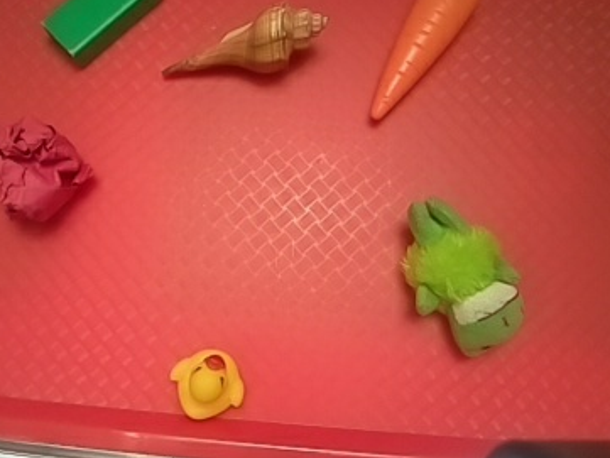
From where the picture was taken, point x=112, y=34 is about 0.30 meters away.
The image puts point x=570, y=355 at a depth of 0.28 meters.
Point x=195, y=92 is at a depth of 0.30 meters.
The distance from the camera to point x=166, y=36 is 0.30 meters.
